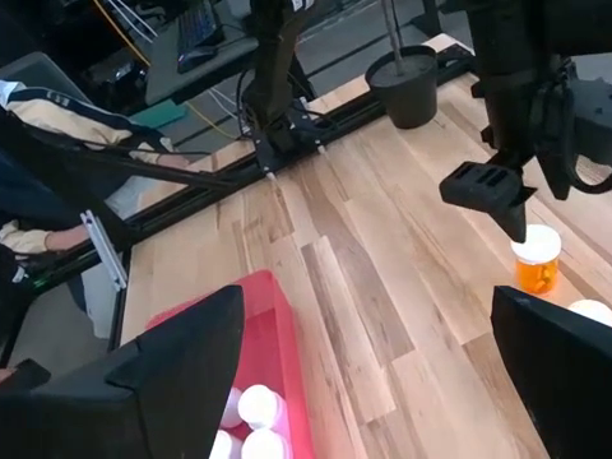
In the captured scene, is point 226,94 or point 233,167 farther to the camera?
point 226,94

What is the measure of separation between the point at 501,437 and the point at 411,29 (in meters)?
3.06

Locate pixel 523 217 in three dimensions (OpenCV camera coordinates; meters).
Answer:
(0.184, -0.010, 0.337)

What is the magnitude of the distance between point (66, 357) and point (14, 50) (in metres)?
1.75

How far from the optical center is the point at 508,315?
95 millimetres

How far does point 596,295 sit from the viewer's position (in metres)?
0.40

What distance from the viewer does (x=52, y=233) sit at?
1.45 meters

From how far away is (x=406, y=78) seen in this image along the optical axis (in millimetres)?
663

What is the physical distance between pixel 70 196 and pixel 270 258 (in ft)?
1.24

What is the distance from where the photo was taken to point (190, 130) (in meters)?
3.19

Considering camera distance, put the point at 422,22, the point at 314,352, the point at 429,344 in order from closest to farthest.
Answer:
the point at 429,344 → the point at 314,352 → the point at 422,22

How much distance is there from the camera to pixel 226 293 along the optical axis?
10.1cm

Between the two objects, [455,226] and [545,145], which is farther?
[455,226]

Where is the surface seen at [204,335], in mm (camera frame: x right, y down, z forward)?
(-19, 20, 80)

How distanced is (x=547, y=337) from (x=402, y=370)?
0.38 meters

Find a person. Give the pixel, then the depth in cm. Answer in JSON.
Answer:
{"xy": [8, 152], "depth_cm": 65.7}

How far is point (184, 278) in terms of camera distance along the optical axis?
2.291 ft

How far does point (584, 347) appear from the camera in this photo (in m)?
0.07
